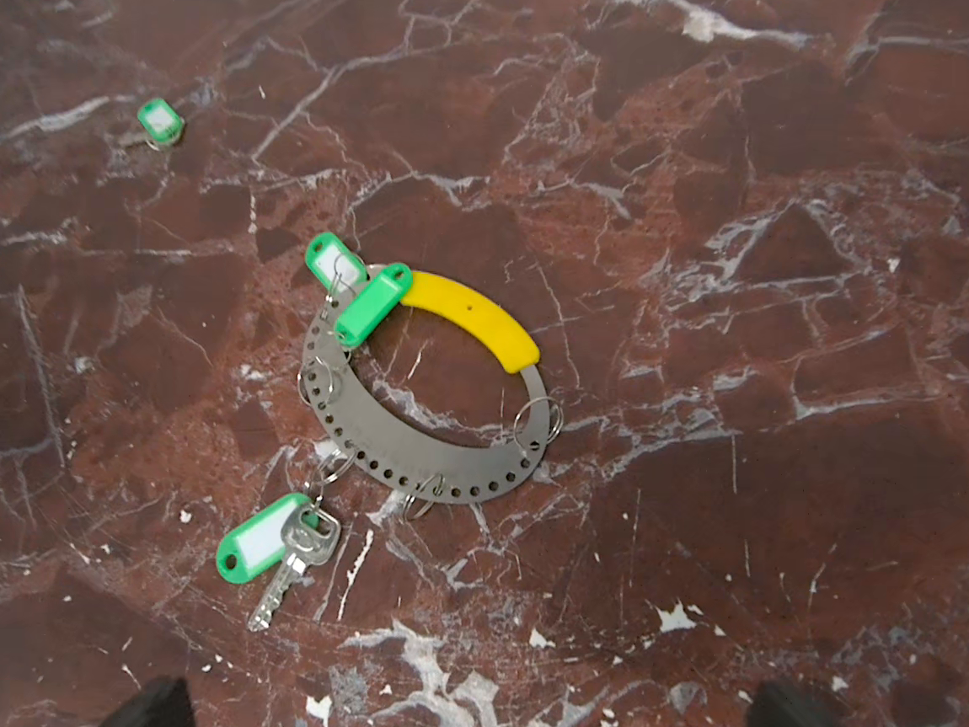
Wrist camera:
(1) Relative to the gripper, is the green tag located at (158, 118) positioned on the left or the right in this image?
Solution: left
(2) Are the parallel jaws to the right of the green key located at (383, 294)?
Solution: yes
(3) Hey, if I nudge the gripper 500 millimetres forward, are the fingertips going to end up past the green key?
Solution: yes
